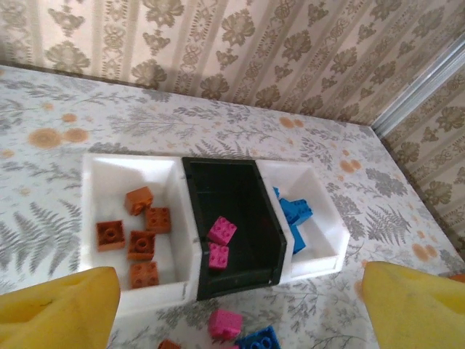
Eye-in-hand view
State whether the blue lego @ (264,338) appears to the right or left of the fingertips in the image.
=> right
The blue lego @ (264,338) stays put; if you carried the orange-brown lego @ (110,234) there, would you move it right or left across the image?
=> right
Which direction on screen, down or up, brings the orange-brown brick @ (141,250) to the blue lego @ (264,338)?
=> down
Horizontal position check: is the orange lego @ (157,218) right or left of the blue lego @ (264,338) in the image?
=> left
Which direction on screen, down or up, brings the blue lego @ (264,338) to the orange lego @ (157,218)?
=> up
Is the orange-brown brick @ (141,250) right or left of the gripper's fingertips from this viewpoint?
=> left
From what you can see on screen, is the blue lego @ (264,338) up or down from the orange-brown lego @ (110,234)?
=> down
